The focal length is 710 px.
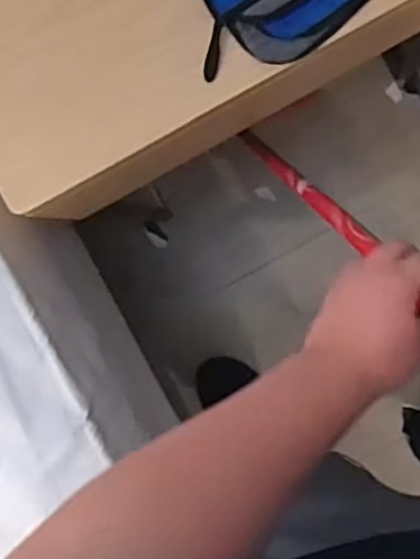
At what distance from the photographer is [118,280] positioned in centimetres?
136.1

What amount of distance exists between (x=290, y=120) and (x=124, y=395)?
58.9cm

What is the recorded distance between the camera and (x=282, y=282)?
1.385 meters

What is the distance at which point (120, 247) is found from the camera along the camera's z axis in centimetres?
134.6

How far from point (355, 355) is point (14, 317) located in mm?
478

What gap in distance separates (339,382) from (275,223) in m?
0.904

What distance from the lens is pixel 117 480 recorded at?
0.389 m

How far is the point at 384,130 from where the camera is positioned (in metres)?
1.281

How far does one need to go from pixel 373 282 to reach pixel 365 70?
84.4cm

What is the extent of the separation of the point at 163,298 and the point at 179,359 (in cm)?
12.5

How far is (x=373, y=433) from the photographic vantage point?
1.339 meters

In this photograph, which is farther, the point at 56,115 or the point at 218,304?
the point at 218,304

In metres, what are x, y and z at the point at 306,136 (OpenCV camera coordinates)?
(0.174, -0.259, 1.260)

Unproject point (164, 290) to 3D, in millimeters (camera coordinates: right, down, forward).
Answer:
(-85, 20, 1386)

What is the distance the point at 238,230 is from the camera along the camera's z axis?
4.505ft

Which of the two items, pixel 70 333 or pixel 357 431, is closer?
pixel 70 333

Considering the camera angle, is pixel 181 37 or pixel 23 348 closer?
pixel 181 37

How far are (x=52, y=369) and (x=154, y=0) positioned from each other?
0.426 meters

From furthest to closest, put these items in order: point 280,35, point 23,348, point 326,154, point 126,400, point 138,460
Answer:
point 326,154 > point 126,400 > point 23,348 > point 280,35 > point 138,460

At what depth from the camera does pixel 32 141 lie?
0.765 meters

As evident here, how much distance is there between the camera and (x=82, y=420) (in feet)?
2.747

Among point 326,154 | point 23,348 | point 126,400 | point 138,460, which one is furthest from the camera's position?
point 326,154

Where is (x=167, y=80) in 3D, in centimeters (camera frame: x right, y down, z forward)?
(-4.3, -20.6, 72.7)
